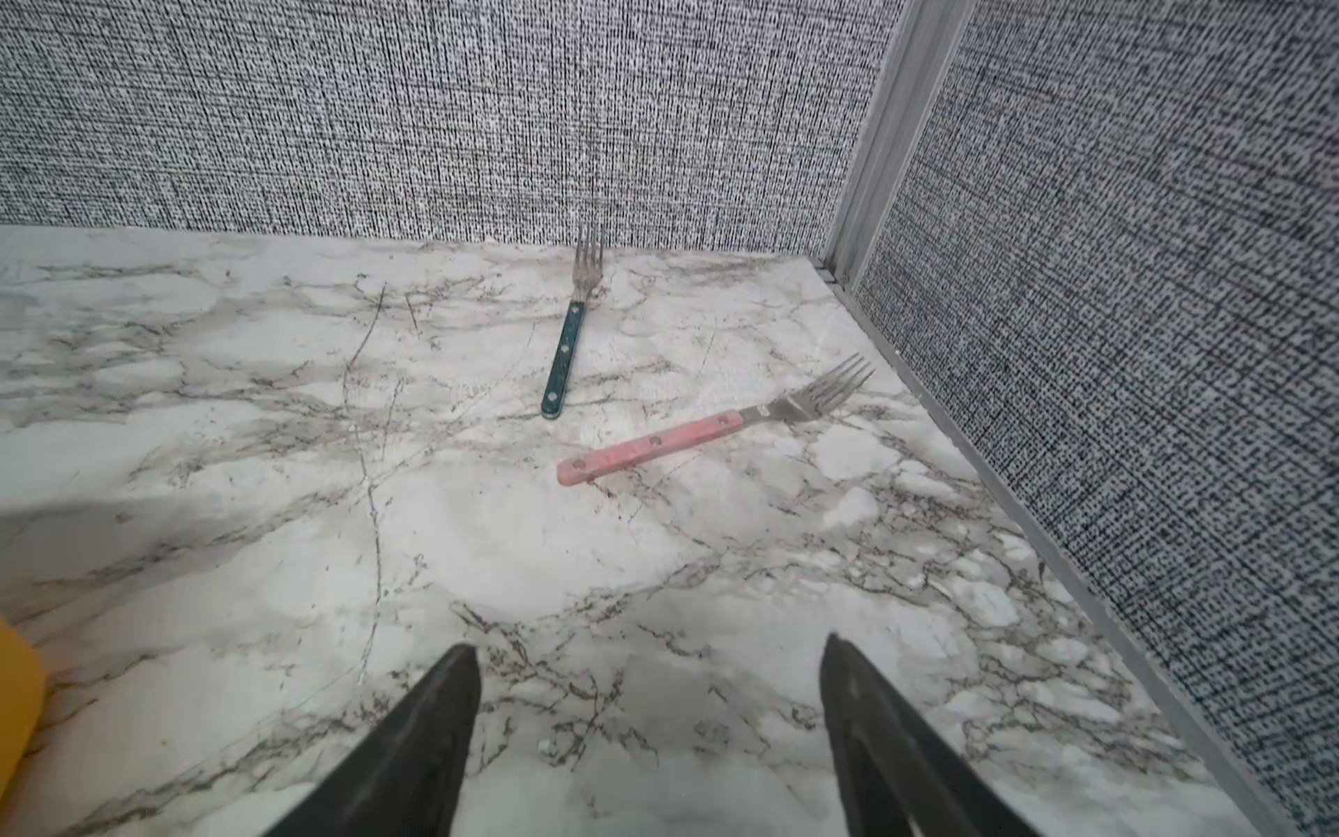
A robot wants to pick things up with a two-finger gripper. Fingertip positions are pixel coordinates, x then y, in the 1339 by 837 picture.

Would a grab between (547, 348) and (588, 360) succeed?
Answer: Yes

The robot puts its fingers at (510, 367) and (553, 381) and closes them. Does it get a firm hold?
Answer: No

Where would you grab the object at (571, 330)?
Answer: [[543, 354], [589, 359]]

